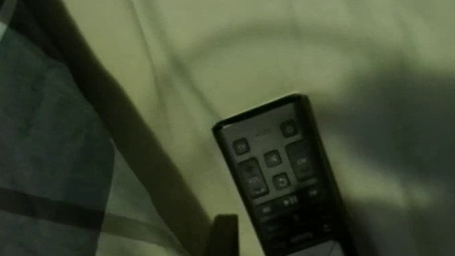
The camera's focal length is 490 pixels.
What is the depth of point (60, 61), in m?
0.243
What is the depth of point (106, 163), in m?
0.229
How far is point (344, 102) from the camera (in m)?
0.265
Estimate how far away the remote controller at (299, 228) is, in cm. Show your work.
Physical size ~ 4.8 cm
Edges: (260, 243), (346, 212)
Apparent size = sqrt((346 - 260)**2 + (243 - 212)**2) = 91 px
Distance = focal length * physical size / apparent size = 490 * 4.8 / 91 = 25.8 cm
